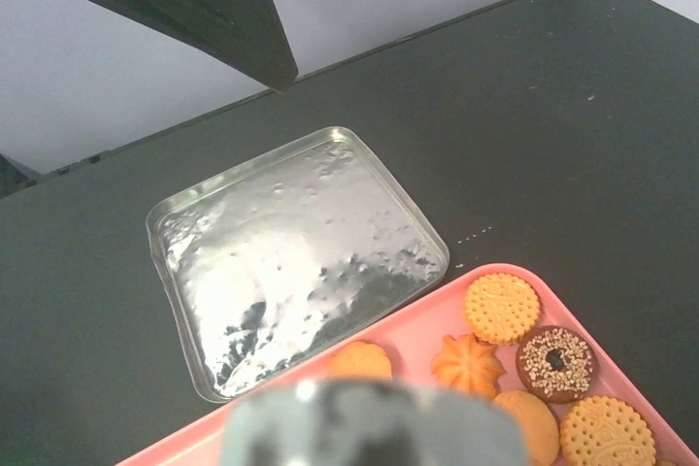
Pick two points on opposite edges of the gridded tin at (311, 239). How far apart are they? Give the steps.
True span ~ 18.9 cm
Edge pixels: (174, 311), (404, 192)
Span in pixels = sqrt((404 - 174)**2 + (311 - 192)**2) = 259 px
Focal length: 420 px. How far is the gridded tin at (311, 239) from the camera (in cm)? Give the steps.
Distance = focal length * true span / span in pixels = 420 * 18.9 / 259 = 30.6 cm
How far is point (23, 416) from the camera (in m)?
0.259
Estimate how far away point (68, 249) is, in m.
0.334
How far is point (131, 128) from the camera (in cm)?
44.6
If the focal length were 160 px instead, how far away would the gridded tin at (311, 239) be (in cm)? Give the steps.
Distance = focal length * true span / span in pixels = 160 * 18.9 / 259 = 11.7 cm
